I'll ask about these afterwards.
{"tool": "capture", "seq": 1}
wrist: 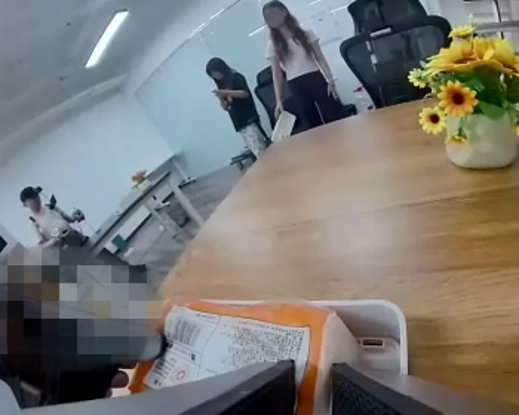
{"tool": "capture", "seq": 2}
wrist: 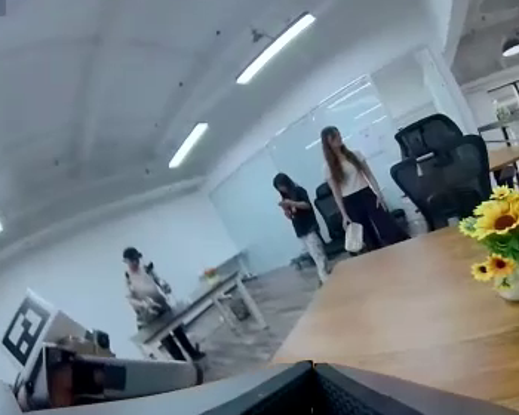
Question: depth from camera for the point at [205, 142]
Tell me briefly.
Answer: Estimated at 4.91 m.

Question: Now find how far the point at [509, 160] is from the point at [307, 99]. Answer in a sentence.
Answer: It comes to 3.15 m.

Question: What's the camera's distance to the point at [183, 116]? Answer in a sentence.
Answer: It's 4.18 m away.

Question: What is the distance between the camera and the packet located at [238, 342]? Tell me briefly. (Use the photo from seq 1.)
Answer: Maybe 0.12 m.

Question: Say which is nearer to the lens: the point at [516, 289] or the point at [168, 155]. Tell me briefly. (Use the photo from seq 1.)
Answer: the point at [516, 289]

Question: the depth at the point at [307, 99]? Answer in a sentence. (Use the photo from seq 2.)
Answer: The depth is 3.56 m.

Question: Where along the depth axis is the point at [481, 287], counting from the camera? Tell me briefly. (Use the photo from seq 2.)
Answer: 0.27 m from the camera.

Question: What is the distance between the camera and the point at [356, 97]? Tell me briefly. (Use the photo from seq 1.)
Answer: Maybe 2.86 m.

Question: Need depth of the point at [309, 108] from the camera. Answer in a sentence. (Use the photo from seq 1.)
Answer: The depth is 1.93 m.

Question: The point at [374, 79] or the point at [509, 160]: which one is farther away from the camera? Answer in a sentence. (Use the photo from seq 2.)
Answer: That would be the point at [374, 79].

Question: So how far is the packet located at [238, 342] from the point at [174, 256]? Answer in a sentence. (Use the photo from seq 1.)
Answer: The distance is about 2.60 m.

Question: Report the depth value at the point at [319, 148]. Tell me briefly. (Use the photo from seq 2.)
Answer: Maybe 3.61 m.

